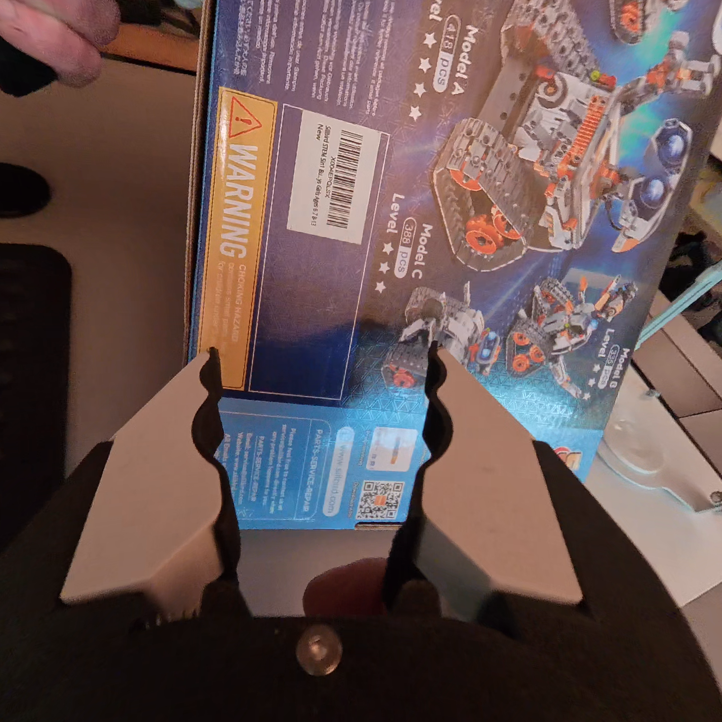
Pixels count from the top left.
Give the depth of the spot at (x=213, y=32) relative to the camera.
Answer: 119 mm.
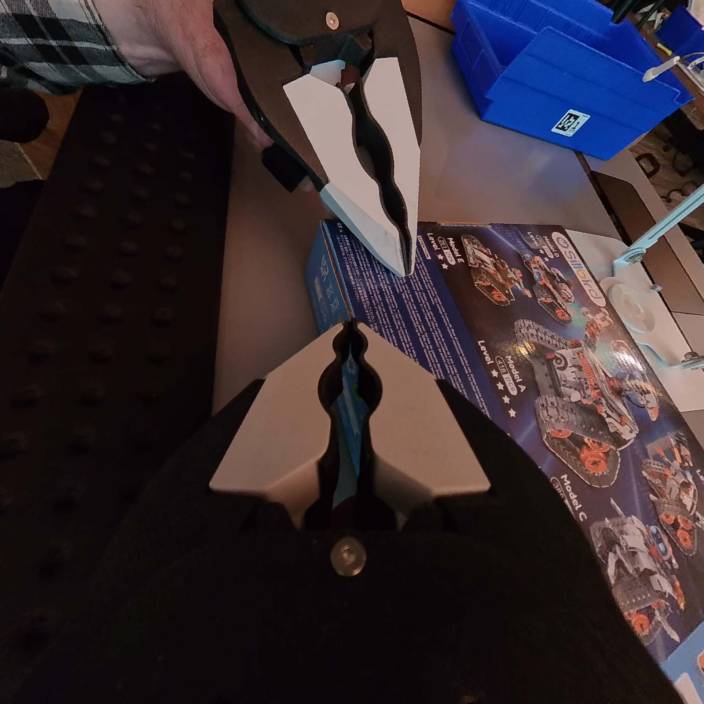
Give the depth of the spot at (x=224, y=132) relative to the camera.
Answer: 239 mm.
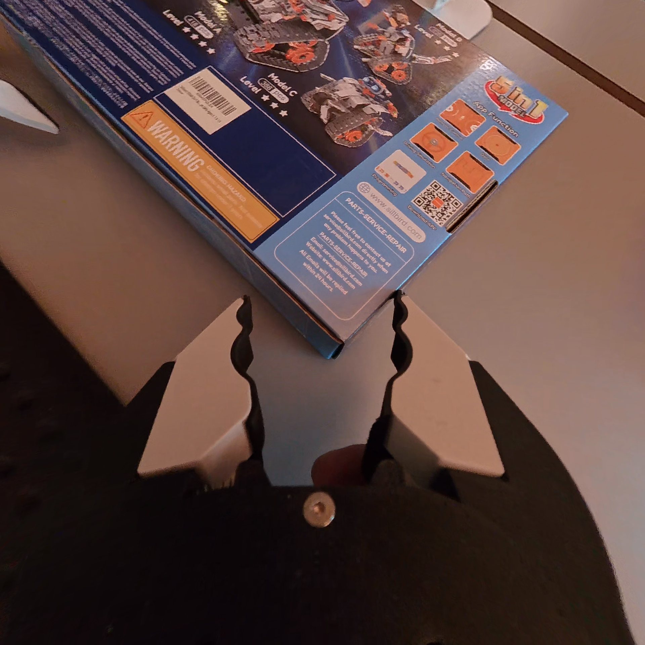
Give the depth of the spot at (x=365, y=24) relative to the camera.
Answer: 185 mm.
